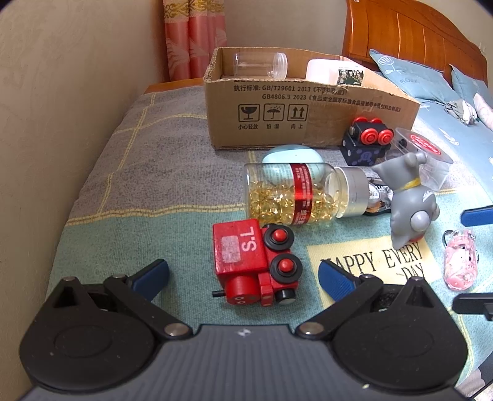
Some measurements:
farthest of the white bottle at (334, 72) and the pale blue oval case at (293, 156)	white bottle
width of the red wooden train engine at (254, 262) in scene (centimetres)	4.8
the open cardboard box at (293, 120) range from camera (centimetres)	21.4
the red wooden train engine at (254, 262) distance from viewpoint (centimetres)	12.5
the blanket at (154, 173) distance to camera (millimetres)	215
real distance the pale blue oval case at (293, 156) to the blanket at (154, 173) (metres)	0.134
